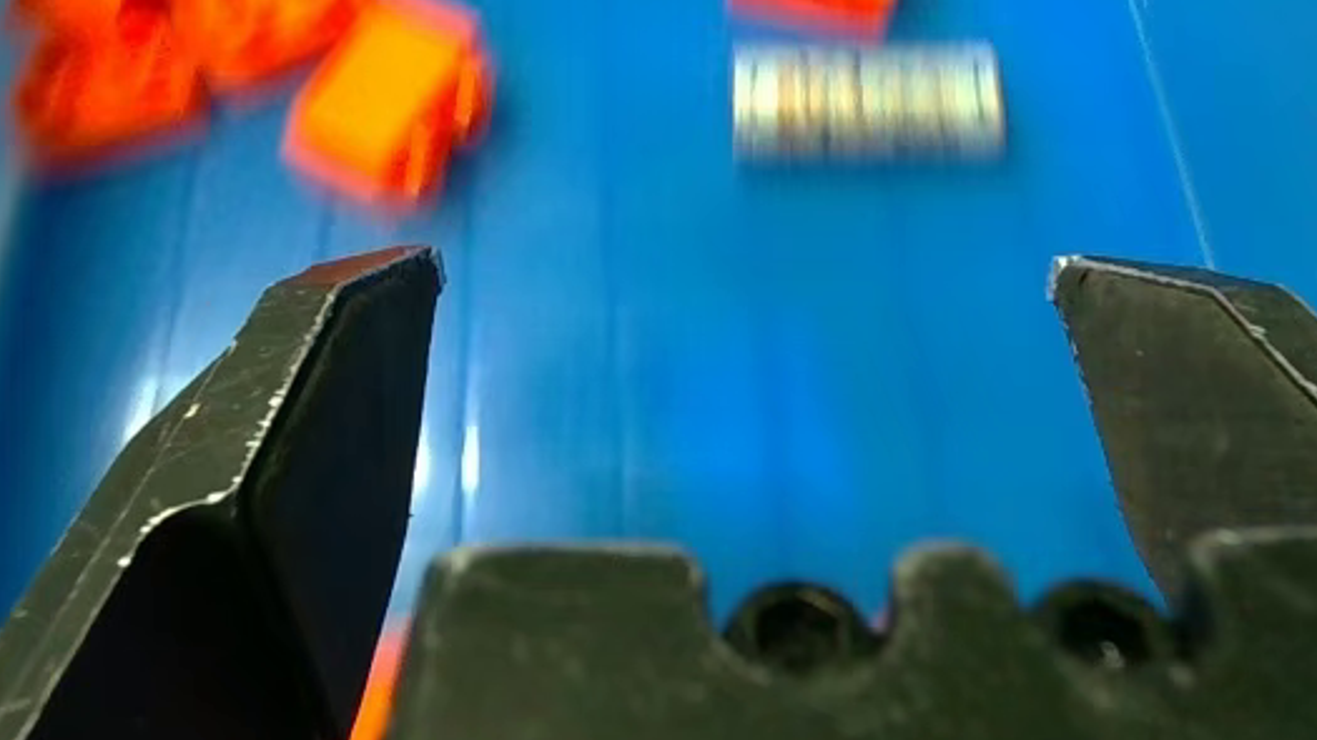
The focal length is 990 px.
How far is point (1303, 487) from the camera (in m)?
0.07
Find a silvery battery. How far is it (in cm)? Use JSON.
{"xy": [924, 101], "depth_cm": 16.8}
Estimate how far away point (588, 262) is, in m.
0.16
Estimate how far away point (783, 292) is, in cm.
16.1
